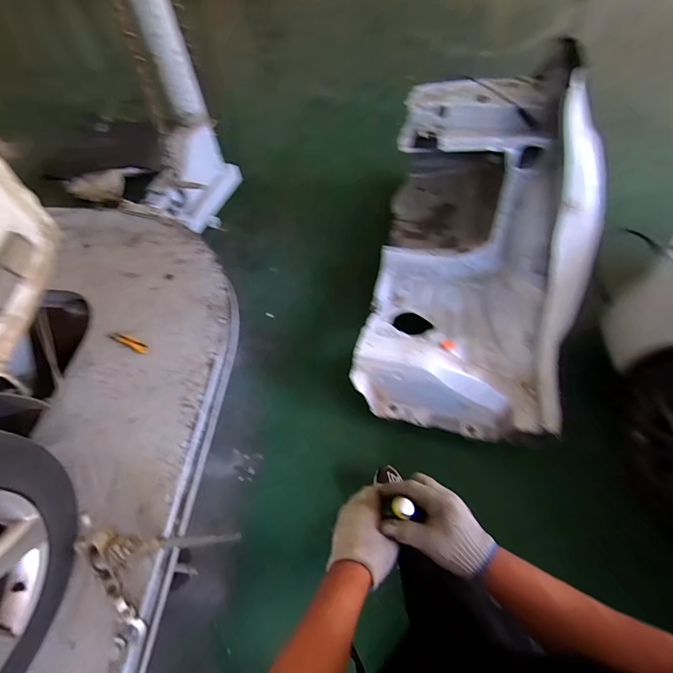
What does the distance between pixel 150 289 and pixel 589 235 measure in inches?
65.30

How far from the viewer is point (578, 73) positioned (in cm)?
120.4

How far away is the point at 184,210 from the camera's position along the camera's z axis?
5.619 ft

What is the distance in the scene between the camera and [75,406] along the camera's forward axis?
104.8 cm

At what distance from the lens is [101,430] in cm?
102.6

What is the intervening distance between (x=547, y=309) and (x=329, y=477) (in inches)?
44.25

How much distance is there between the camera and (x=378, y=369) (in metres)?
1.39

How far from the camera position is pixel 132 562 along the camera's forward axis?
824mm

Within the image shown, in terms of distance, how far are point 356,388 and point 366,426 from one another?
16.6 centimetres

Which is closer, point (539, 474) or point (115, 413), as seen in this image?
point (115, 413)

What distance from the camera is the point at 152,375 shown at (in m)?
1.14

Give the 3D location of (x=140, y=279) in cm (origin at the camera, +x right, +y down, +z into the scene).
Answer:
(-76.2, -22.1, 137.5)

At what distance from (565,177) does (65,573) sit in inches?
74.74

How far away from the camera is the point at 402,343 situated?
4.497 feet

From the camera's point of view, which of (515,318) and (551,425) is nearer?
(551,425)

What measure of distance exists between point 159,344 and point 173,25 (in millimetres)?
1300

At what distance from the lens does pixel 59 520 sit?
0.80 m

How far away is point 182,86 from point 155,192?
47.7cm

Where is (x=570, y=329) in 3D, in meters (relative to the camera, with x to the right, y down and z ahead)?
(0.947, -0.028, 1.429)

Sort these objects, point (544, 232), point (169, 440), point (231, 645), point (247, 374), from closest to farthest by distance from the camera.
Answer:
point (169, 440)
point (231, 645)
point (544, 232)
point (247, 374)

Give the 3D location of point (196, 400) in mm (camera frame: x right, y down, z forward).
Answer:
(-431, 195, 1087)

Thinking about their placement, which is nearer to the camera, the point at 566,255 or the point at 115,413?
the point at 115,413

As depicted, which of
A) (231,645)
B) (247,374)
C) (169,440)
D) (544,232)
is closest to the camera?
(169,440)
